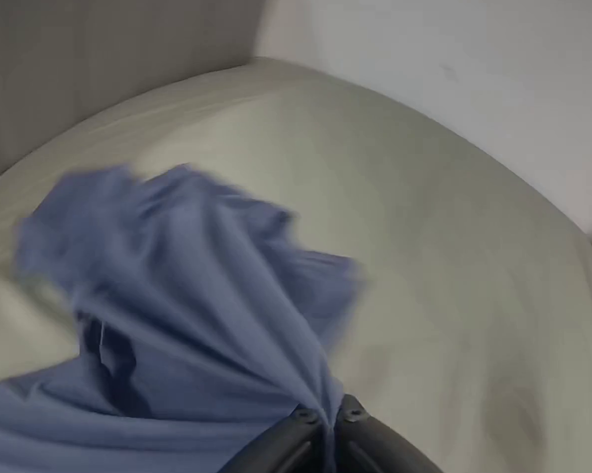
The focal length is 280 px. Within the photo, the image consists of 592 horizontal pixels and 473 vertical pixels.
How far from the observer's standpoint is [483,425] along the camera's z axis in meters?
0.180

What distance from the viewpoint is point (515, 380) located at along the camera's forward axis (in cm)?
21.7

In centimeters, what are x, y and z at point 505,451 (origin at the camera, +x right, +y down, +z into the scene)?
(19.6, 19.8, 16.1)

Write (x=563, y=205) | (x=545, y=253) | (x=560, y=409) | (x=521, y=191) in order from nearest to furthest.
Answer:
(x=560, y=409), (x=545, y=253), (x=521, y=191), (x=563, y=205)

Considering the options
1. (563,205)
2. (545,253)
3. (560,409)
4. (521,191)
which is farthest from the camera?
(563,205)

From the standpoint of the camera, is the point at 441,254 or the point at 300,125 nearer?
the point at 441,254

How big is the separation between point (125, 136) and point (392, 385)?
0.476m

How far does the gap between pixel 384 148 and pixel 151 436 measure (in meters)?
0.533

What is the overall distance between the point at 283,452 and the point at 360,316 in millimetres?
190

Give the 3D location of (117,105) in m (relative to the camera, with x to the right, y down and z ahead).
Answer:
(-0.350, -0.268, 0.455)

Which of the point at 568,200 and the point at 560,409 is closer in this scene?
the point at 560,409

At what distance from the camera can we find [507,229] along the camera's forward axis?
1.420ft

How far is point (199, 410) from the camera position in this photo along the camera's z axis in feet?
0.497

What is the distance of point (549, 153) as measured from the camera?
2.126ft

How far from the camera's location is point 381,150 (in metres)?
0.494

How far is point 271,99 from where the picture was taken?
0.559 m

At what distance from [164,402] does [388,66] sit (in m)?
0.951

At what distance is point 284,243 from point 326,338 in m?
0.099

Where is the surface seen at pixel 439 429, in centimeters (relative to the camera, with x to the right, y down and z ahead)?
(11.8, 15.9, 17.7)

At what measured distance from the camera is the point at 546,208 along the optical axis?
61.5 cm

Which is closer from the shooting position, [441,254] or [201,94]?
[441,254]

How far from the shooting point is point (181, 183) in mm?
302

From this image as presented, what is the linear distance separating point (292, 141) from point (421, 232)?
24.0 centimetres
